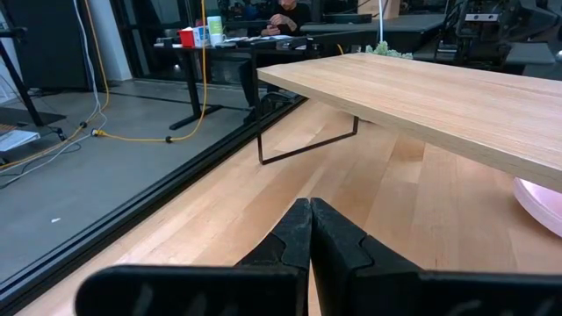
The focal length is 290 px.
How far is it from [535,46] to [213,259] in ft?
3.781

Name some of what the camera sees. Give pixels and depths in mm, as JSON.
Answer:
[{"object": "person", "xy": [287, 14], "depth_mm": 2524}]

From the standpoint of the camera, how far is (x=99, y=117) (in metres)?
3.471

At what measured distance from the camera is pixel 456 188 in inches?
14.82

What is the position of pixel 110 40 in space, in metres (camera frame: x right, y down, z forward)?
(-2.747, -1.902, 4.450)

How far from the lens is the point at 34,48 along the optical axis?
3.499 meters

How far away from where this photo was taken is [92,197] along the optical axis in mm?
1956

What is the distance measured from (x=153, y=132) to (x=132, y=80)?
276.8cm

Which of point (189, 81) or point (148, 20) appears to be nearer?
point (189, 81)

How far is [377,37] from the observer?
962mm

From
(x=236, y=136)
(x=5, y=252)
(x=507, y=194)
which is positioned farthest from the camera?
(x=5, y=252)

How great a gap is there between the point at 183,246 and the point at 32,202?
2302 millimetres

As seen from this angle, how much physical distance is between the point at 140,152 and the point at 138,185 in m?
0.596

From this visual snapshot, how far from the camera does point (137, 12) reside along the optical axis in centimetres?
443.5

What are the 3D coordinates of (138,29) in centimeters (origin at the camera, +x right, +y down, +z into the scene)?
(-235.9, -213.4, 456.5)

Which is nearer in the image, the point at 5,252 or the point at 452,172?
the point at 452,172

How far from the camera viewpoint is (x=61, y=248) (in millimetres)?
296

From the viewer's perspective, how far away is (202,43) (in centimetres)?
239.0
